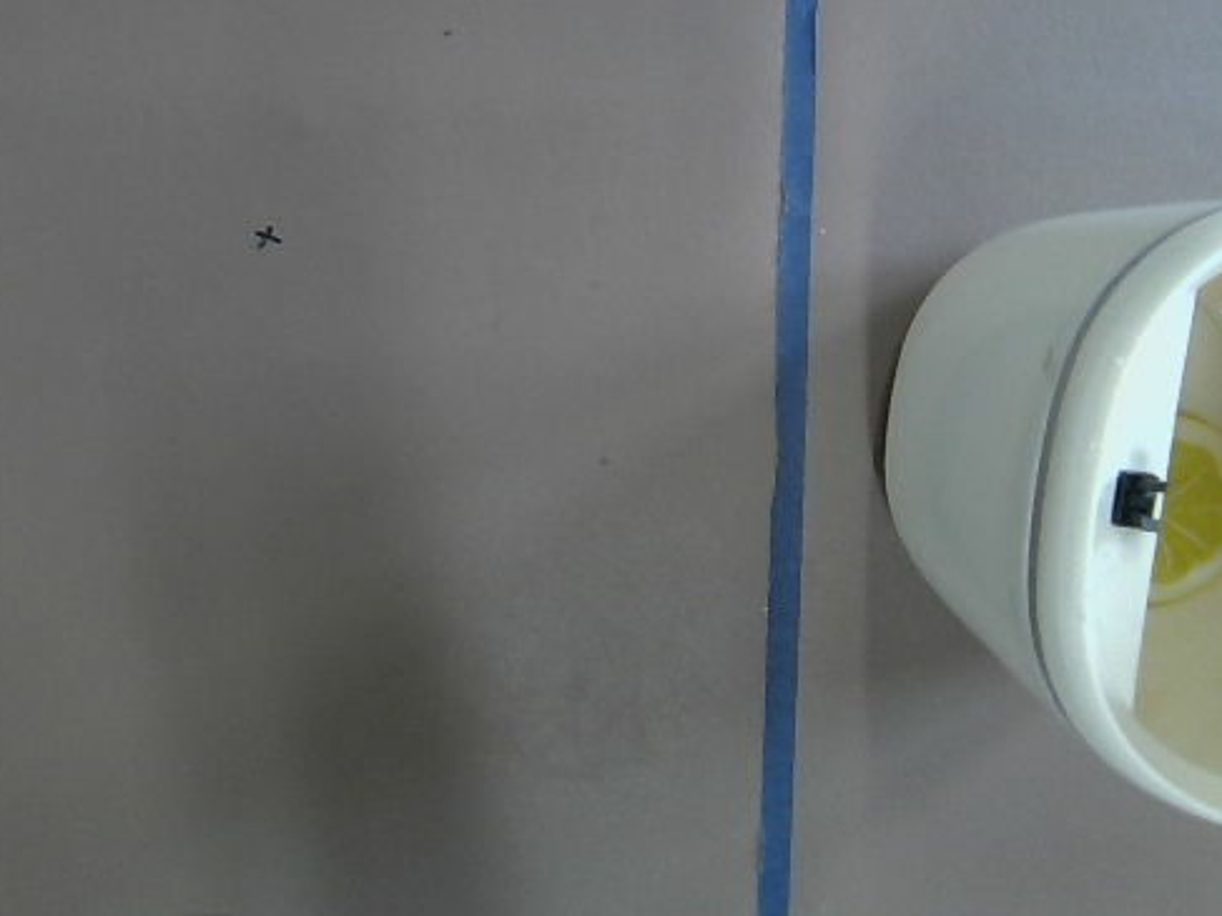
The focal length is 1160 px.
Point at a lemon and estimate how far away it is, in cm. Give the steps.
Position in the image: (1205, 503)
Endpoints: (1192, 591), (1218, 433)
Size in pixels = √((1218 − 1192)² + (591 − 433)²) = 160 px
Actual size ≈ 5.0 cm
Depth = focal length × actual size ÷ size in pixels = 1160 × 5.0 ÷ 160 = 36.2 cm
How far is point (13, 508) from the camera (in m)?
0.377
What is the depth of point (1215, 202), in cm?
36.1
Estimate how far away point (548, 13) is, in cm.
36.2
